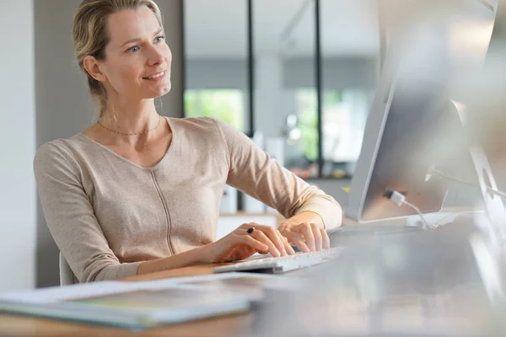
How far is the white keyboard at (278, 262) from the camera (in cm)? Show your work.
Edge pixels: (214, 272), (336, 255)
Real size ~ 17.4 cm
Apparent size = sqrt((336 - 214)**2 + (272 - 255)**2) = 123 px
Focal length ~ 670 px
Distance = focal length * real size / apparent size = 670 * 17.4 / 123 = 94.8 cm
